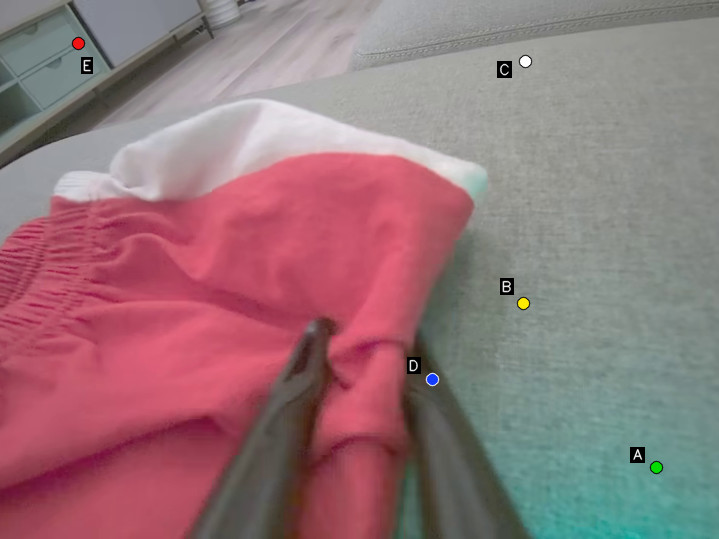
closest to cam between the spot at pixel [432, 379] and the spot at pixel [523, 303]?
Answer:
The spot at pixel [432, 379]
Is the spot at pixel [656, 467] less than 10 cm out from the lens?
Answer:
Yep
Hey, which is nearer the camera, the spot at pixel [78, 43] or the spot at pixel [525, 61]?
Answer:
The spot at pixel [525, 61]
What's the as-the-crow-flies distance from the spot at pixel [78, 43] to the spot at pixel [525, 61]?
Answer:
About 235.6 cm
